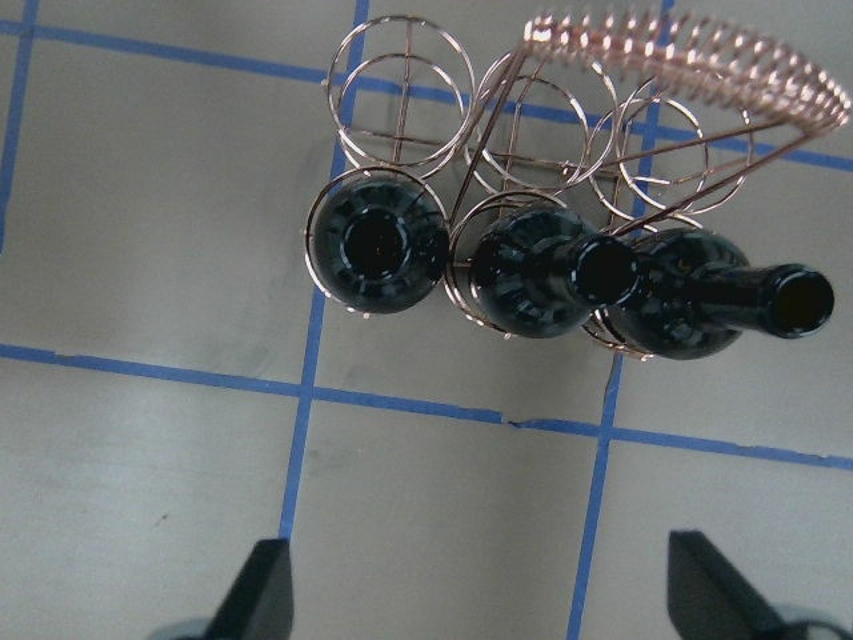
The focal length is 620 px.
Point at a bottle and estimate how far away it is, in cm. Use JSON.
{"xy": [700, 292], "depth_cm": 28.6}
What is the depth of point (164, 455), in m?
0.469
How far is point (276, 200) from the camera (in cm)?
46.6
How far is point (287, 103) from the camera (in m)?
0.464
